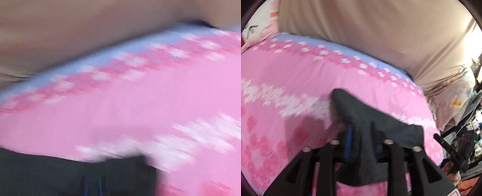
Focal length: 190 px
The direct distance between the pants at (7, 194) and the point at (136, 164) works out to 0.185 m.
Looking at the point at (162, 75) and the point at (122, 43), what sits nearer the lens is the point at (162, 75).
In this image, the depth of the pants at (7, 194) is roughly 0.214 m.
The depth of the point at (18, 13) is 0.400 m.
The distance between the lens and the point at (127, 148) is 0.241 m.
distance from the point at (157, 123) to the point at (162, 151) is roughly 0.049 m
Measured from the camera, the point at (157, 123) sits behind the point at (136, 164) by 0.046 m.
